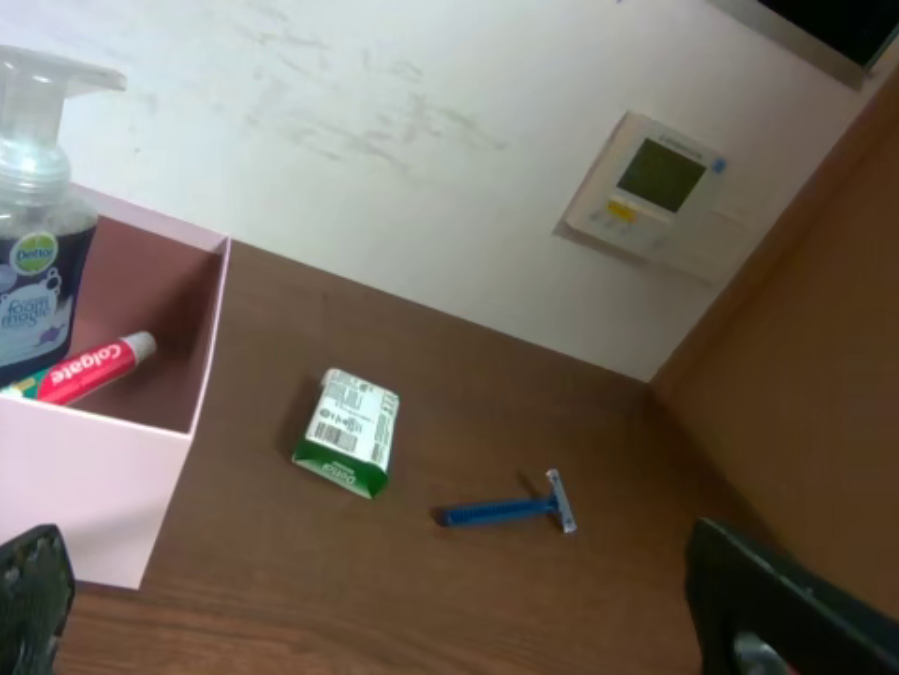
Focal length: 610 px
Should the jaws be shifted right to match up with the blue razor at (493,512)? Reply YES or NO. YES
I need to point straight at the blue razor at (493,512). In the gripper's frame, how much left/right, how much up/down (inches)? 3.3 inches to the right, 7.9 inches down
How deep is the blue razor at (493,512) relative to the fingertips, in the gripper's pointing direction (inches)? Roughly 9.6 inches
